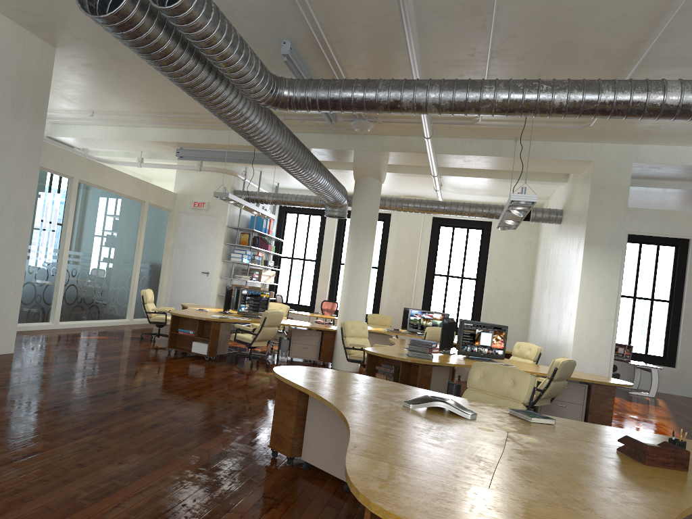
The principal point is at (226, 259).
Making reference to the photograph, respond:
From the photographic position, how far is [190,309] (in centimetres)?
1191

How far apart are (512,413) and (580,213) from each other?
7.45 meters

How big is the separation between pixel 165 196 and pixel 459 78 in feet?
29.7

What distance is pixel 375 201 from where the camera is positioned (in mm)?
11406

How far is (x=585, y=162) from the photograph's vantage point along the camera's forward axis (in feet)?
32.7

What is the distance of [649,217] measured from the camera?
9479mm

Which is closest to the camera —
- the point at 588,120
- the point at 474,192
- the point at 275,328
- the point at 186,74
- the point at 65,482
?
the point at 65,482

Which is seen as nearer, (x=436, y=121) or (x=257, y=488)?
(x=257, y=488)

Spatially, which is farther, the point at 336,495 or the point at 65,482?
the point at 336,495

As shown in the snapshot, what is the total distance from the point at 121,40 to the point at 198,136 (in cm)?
747

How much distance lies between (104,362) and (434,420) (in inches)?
229

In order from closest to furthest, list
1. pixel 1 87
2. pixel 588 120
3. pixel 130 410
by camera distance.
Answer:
pixel 130 410, pixel 1 87, pixel 588 120

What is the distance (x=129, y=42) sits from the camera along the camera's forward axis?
504 cm

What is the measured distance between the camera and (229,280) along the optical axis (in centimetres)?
1626

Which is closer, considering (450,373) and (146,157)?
(450,373)

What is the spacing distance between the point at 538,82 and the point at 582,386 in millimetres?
4845

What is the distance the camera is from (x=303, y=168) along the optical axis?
987 centimetres

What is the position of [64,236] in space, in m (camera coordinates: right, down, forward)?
(-3.21, -0.45, 11.89)

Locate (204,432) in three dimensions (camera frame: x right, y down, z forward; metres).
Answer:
(-0.21, 1.64, 5.68)

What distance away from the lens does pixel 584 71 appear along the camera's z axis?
7.07 meters

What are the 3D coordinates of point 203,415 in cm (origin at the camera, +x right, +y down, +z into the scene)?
(-24, 165, 631)

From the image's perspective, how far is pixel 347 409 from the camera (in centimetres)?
390

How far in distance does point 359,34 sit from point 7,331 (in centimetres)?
604
